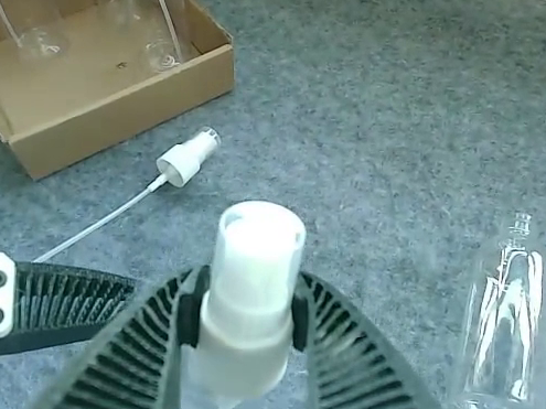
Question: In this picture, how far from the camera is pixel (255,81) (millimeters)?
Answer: 366

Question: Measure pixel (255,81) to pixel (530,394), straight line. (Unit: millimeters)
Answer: 261

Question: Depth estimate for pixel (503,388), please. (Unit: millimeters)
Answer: 259

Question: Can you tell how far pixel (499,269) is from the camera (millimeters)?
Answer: 293

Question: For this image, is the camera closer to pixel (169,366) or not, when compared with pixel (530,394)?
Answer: Yes.

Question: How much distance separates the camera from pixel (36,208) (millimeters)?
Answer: 307

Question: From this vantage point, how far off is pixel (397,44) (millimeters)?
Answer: 387

